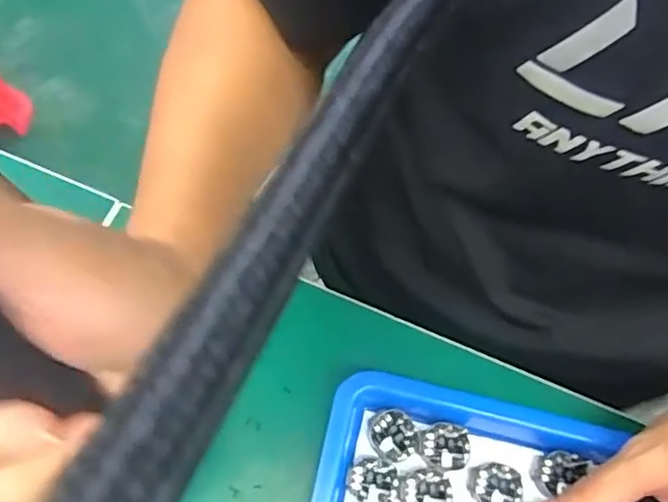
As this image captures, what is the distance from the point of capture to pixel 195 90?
11.88 inches

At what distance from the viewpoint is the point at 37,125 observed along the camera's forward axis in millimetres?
1286

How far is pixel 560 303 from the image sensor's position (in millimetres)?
314

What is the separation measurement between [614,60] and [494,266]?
0.15 metres

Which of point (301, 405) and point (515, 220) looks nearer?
point (515, 220)

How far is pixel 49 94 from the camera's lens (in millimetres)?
1333

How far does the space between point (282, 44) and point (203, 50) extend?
0.04 metres

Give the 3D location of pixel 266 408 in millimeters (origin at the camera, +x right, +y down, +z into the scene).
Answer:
(-38, 90, 352)

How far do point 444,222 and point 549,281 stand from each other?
0.202 feet

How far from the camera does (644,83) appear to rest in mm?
195

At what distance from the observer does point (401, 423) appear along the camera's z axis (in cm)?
34.2

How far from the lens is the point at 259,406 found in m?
0.35

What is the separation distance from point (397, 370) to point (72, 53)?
4.332 feet

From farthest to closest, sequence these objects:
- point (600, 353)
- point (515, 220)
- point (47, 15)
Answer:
1. point (47, 15)
2. point (600, 353)
3. point (515, 220)

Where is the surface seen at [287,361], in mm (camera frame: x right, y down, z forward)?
(-28, 65, 363)

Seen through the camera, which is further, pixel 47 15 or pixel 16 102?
pixel 47 15

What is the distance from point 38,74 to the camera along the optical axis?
134.0 centimetres

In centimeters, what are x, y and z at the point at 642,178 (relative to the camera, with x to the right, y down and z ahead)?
(11.3, -2.7, 22.5)

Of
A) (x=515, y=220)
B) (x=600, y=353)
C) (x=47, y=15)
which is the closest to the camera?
(x=515, y=220)

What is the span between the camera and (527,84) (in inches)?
8.65

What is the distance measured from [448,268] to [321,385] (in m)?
0.10

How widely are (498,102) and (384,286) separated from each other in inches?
6.33
